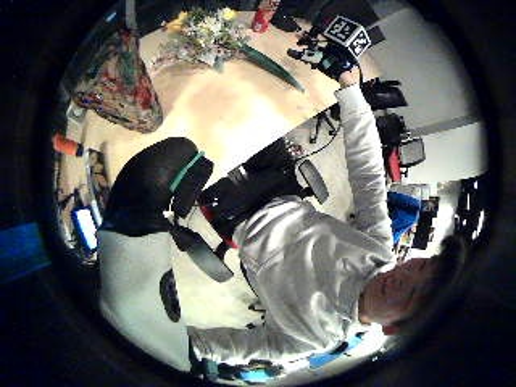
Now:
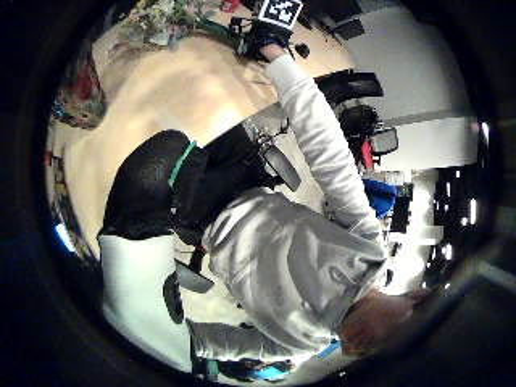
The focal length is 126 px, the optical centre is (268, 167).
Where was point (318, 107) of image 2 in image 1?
moved
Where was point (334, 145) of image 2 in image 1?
moved
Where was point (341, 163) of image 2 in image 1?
moved
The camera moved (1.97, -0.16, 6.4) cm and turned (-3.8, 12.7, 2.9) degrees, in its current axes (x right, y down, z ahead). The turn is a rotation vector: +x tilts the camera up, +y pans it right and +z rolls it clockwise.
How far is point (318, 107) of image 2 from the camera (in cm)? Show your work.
Match in image 1: it moved, so can't triangulate
Depth by eye ≈ 24.1 cm
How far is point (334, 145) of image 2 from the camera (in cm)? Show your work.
Match in image 1: it moved, so can't triangulate
Depth by eye ≈ 25.0 cm
